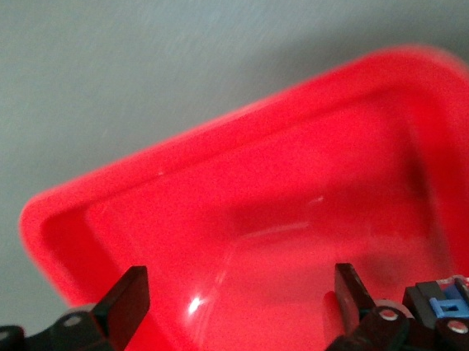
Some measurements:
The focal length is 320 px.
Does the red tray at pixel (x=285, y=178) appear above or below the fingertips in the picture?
Above.

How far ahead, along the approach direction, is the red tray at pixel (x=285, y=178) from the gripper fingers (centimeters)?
2.5cm.

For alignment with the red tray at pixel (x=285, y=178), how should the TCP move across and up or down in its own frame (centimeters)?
Right 2.3cm, then up 5.3cm.

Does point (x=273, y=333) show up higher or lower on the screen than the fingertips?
Lower.

